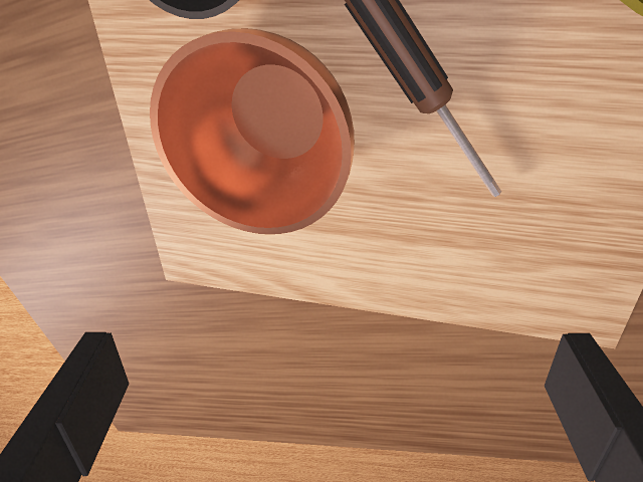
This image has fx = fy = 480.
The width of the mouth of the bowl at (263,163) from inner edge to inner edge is 106 mm.
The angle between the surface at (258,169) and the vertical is 41 degrees.
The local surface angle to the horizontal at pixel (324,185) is 70 degrees.
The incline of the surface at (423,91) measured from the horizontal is 8 degrees.
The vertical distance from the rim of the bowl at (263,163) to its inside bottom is 49 mm.
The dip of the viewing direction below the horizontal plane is 52 degrees.
